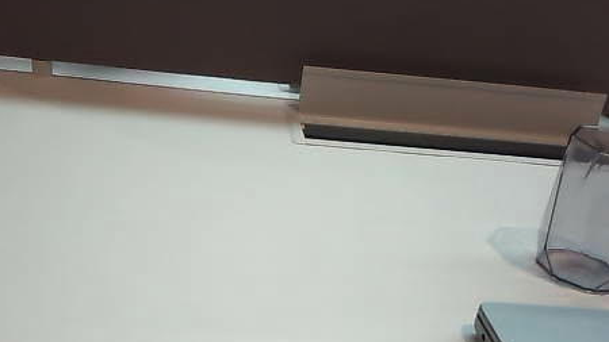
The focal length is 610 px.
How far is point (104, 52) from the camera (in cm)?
76.5
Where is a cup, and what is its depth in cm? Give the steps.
Location: (605, 215)
Endpoints: (598, 292), (608, 128)
Size in the image = √((608 - 598)² + (292 - 128)²) = 164 px
True size ≈ 12.0 cm
Depth = focal length × true size / size in the image = 610 × 12.0 / 164 = 44.6 cm
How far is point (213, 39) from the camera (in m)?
0.750
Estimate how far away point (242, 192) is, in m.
0.537
